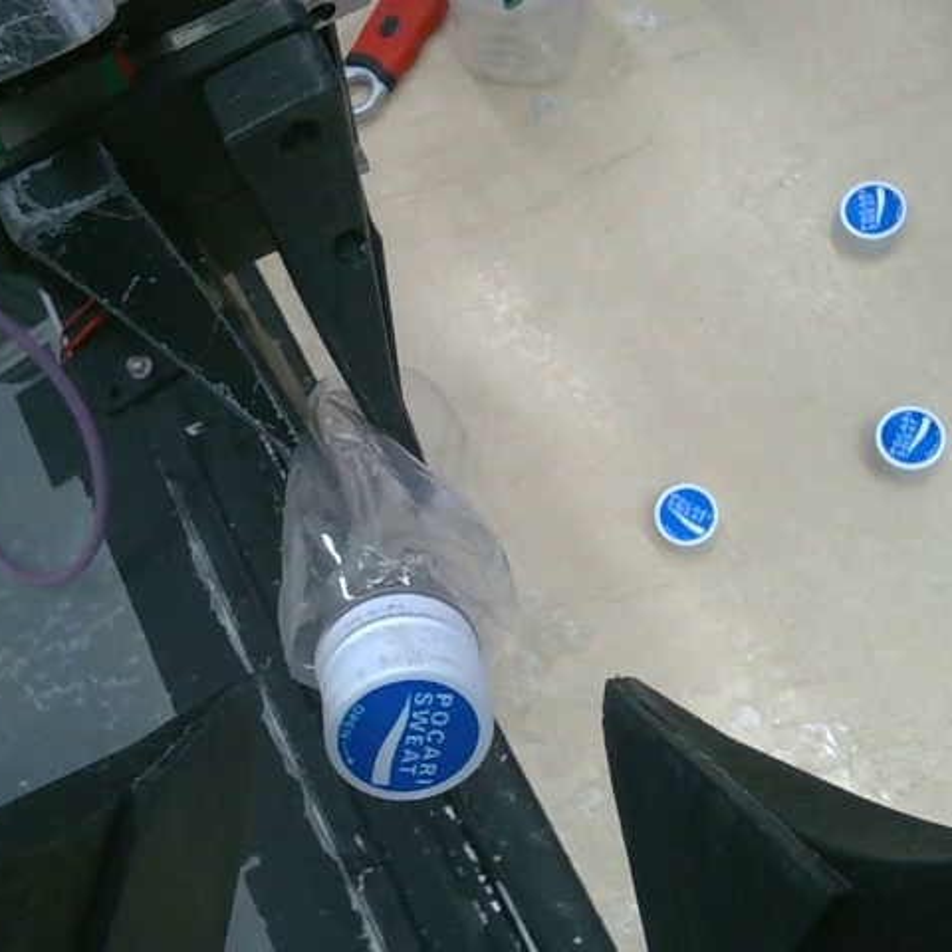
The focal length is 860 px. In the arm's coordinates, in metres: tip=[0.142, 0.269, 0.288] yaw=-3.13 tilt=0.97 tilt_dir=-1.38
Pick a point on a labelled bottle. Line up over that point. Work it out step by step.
Labelled bottle: pixel (397, 594)
Going straight down, the gripper lands at: (431, 698)
Error right in the picture: about -0.009 m
Error up in the picture: about 0.019 m
Picture right, in the arm's axes = (cos(yaw), sin(yaw)) = (cos(-3.13), sin(-3.13)) = (-1.000, -0.012)
Picture up, in the arm's axes = (-sin(yaw), cos(yaw)) = (0.012, -1.000)
Move = error right * picture right + error up * picture up = -0.009 * (-1.000, -0.012) + 0.019 * (0.012, -1.000) = (0.009, -0.019) m
Goal = tip + move = (0.142, 0.269) + (0.009, -0.019) = (0.151, 0.250) m
Length of the move = sqrt(0.009^2 + (-0.019)^2) = 0.021 m
Lined up to begin with (within 0.02 m)? 0.021 >= 0.02, so no
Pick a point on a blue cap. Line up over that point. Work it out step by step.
Blue cap: pixel (911, 427)
Going straight down, the gripper lands at: (431, 698)
Error right in the picture: about 0.153 m
Error up in the picture: about 0.109 m
Picture right, in the arm's axes = (cos(yaw), sin(yaw)) = (cos(-3.13), sin(-3.13)) = (-1.000, -0.012)
Picture up, in the arm's axes = (-sin(yaw), cos(yaw)) = (0.012, -1.000)
Move = error right * picture right + error up * picture up = 0.153 * (-1.000, -0.012) + 0.109 * (0.012, -1.000) = (-0.152, -0.111) m
Goal = tip + move = (0.142, 0.269) + (-0.152, -0.111) = (-0.010, 0.158) m
Length of the move = sqrt((-0.152)^2 + (-0.111)^2) = 0.188 m
Lined up to begin with (within 0.02 m)? 0.188 >= 0.02, so no
